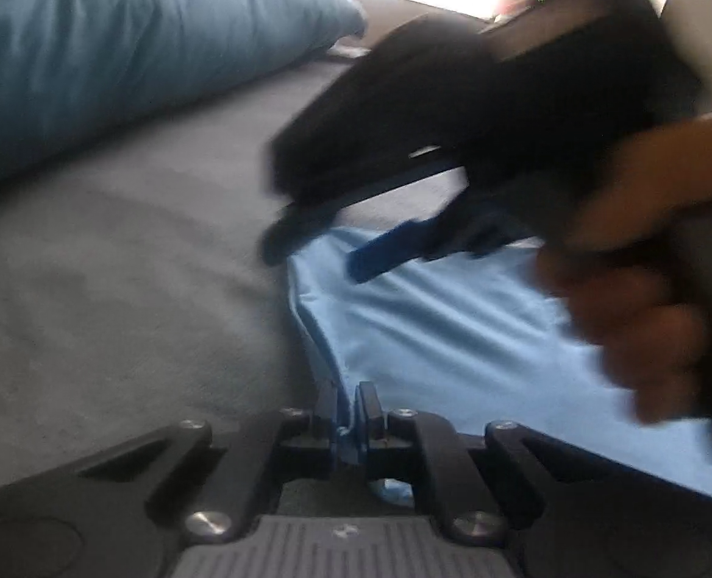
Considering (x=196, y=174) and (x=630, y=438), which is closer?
(x=630, y=438)

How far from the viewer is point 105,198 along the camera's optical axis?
280mm

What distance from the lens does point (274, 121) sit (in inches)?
18.05

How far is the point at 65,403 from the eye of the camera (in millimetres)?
163

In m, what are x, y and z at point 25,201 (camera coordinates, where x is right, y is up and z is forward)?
(-0.233, 0.062, 0.257)

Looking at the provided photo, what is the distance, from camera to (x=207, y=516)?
0.204ft

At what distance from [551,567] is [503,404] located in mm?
175

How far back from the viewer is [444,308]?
26.3cm

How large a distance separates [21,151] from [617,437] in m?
0.420

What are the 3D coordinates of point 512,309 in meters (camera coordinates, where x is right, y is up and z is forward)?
(0.099, -0.013, 0.276)

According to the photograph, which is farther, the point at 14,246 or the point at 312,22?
the point at 312,22

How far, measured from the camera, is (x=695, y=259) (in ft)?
0.326

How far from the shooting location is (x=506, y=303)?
28.1cm

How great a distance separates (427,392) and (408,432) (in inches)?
4.75

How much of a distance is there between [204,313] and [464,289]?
0.518 feet

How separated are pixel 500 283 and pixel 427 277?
53 millimetres

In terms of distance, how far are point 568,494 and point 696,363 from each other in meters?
0.076

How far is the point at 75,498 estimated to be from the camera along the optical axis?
60 mm

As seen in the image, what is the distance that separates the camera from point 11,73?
0.653 feet

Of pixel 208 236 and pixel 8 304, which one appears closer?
pixel 8 304

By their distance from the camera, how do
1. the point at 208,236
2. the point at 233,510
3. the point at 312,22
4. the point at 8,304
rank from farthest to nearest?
the point at 312,22
the point at 208,236
the point at 8,304
the point at 233,510

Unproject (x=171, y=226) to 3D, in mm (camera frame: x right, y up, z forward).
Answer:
(-117, 40, 272)

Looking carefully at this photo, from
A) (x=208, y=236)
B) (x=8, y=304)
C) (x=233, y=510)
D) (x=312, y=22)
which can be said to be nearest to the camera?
(x=233, y=510)
